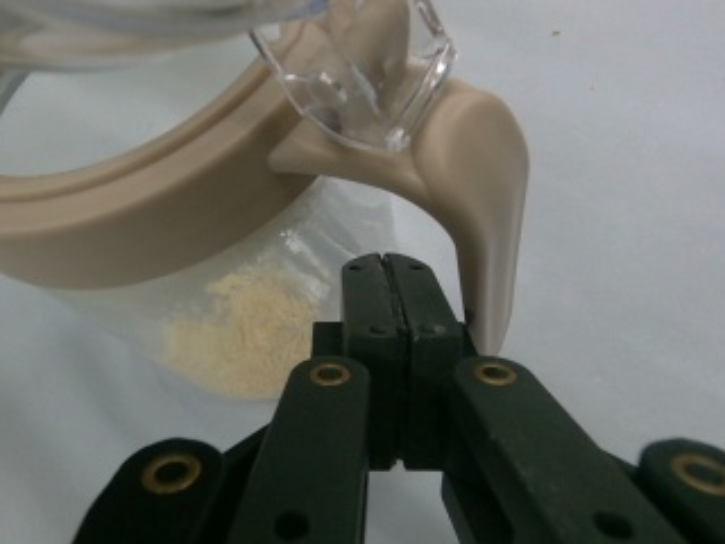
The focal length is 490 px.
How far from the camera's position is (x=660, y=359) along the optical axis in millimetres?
125

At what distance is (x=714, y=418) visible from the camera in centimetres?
11.7

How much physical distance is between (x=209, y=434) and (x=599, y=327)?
0.107m

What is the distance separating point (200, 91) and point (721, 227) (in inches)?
7.55

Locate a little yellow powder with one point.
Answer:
(243, 329)

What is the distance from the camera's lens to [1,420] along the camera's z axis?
15.0 cm

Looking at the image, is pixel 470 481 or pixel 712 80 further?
pixel 712 80

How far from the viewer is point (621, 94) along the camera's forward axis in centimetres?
16.6

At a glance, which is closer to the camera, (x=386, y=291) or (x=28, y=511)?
(x=386, y=291)

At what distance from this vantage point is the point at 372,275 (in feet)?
0.316

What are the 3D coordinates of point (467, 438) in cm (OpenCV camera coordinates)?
(1.3, 2.1, 6.4)

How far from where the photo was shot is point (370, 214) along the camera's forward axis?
6.14 inches

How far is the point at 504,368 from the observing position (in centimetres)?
7.2

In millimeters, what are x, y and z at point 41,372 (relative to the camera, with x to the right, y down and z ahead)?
(-105, 33, 156)

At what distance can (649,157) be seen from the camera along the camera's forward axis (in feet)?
0.501

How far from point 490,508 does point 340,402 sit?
0.078 feet

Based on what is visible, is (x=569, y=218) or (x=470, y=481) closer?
(x=470, y=481)

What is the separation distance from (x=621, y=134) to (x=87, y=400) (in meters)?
0.187
